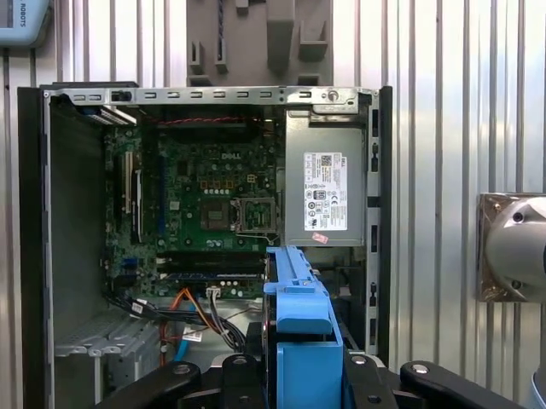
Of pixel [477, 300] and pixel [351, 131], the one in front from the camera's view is pixel [351, 131].
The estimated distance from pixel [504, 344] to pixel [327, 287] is twenty-eight centimetres.
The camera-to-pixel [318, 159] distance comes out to thirty-four centimetres.
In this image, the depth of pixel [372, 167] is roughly thirty-three centimetres.
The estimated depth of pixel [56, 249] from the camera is thirty-four centimetres.
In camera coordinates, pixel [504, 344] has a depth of fifty centimetres.
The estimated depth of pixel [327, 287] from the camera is forty-nine centimetres.
